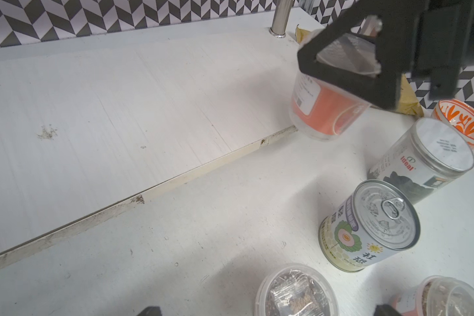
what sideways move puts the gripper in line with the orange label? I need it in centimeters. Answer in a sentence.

The horizontal offset in the image from the tool tip to the orange label is 6.4 cm to the right.

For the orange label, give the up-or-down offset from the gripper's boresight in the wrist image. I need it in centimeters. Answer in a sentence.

To line the gripper up with the orange label in its own frame, it must move 5.8 cm up.

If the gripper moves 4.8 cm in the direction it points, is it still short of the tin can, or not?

Yes.

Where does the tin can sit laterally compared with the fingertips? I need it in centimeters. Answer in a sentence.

The left-right offset of the tin can with respect to the end effector is 10.9 cm to the right.

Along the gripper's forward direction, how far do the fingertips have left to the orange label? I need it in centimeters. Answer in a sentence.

The axial distance from the jaws to the orange label is 15.2 cm.

